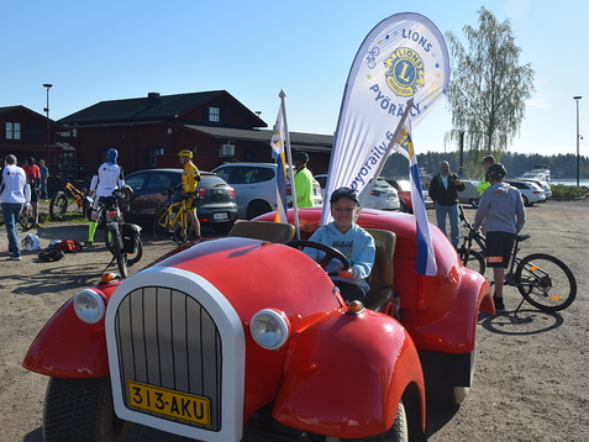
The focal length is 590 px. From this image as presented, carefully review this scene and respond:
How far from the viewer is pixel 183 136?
31459mm

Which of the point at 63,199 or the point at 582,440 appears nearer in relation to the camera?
the point at 582,440

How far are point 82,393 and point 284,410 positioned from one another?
44.5 inches

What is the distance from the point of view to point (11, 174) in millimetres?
9971

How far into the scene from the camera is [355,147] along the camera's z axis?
547cm

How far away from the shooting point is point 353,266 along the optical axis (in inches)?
147

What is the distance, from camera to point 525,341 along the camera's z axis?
5830mm

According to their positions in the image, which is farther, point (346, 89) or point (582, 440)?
point (346, 89)

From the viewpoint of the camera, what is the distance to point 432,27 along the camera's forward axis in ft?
18.6

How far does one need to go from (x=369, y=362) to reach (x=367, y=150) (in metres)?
3.16

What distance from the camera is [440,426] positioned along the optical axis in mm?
3888

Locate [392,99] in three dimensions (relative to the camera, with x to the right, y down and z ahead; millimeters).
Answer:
(890, -1110, 5456)

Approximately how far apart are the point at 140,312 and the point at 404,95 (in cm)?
363

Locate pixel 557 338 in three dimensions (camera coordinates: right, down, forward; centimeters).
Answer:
(260, 117, 590)

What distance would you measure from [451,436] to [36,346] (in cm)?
252

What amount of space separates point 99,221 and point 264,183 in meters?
6.65

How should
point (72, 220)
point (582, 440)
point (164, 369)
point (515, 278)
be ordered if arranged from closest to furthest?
1. point (164, 369)
2. point (582, 440)
3. point (515, 278)
4. point (72, 220)

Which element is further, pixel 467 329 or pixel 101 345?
pixel 467 329

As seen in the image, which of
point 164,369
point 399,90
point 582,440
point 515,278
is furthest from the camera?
point 515,278

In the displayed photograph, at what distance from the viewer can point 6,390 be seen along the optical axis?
4245mm

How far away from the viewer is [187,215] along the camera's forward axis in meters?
12.0

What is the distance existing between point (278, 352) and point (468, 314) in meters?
1.93

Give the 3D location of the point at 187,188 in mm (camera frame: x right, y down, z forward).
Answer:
(-2155, -655, 11878)
